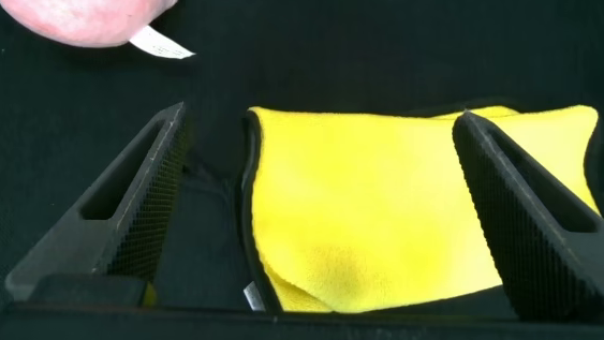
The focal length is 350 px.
- Roughly how far is pixel (506,223) from pixel (39,153) in the actual scene? Roughly is fine.
- About 27 cm
- distance from camera to pixel (116,121)? Roughly is fine.
- About 24 cm
- depth check: pixel (152,248) vs pixel (3,244), which is farther
- Pixel (3,244)
